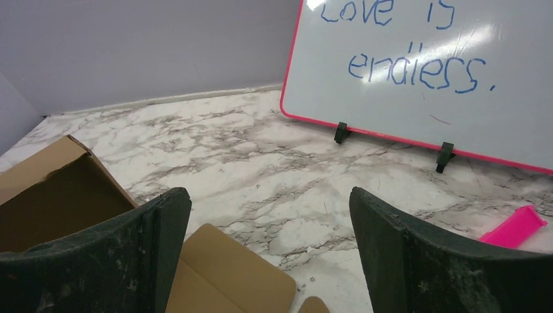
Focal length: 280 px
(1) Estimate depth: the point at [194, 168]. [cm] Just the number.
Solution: 49.4
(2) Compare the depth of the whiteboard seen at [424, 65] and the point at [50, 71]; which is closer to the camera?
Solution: whiteboard seen at [424, 65]
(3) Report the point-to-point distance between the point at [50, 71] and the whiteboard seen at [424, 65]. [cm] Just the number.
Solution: 84.6
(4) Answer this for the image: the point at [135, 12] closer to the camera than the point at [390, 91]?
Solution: no
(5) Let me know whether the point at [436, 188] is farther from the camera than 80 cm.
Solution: no
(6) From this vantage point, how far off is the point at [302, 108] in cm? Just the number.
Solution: 50.2
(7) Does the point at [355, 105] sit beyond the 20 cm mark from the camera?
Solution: yes
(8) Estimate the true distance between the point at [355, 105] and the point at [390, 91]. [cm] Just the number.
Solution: 5.6
